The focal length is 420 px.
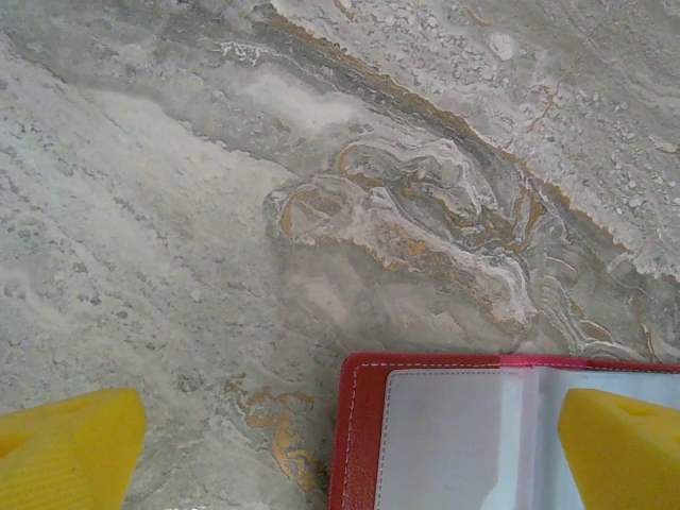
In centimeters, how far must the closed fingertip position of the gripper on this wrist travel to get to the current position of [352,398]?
3.8

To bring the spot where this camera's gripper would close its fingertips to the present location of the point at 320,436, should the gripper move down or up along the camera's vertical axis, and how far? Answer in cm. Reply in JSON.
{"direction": "down", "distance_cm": 2.3}

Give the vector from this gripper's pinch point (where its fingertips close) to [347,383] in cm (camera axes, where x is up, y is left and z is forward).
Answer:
(-0.5, 0.0, 3.7)

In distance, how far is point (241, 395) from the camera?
0.418 feet

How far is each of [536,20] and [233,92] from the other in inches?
4.73

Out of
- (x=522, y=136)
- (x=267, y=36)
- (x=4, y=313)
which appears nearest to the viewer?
(x=4, y=313)

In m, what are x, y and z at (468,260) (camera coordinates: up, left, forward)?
(-0.002, -0.044, 0.148)

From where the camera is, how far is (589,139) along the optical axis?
6.45 inches

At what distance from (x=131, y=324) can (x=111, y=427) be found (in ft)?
0.14

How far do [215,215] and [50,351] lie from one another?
2.33 inches

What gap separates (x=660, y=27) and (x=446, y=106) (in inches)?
4.33

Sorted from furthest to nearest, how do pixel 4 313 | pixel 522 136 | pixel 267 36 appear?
pixel 522 136 → pixel 267 36 → pixel 4 313

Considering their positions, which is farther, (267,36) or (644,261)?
(644,261)

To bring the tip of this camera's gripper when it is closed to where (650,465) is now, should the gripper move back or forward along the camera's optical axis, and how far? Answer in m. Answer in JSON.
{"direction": "back", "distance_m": 0.026}

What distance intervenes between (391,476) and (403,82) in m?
0.13

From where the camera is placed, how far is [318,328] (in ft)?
0.44

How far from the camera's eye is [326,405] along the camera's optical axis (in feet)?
0.44

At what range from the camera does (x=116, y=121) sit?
12.2cm

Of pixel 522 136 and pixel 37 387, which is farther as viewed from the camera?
pixel 522 136

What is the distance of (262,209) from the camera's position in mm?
132

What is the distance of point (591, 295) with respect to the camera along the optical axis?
0.16m

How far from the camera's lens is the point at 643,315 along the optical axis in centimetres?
16.6

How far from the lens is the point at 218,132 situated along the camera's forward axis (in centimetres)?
12.9

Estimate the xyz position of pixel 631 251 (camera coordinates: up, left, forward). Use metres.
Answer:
(0.002, -0.116, 0.166)

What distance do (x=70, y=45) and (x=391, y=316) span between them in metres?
0.13

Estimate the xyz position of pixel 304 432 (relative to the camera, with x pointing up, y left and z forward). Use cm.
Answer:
(-5.6, 1.3, 13.2)
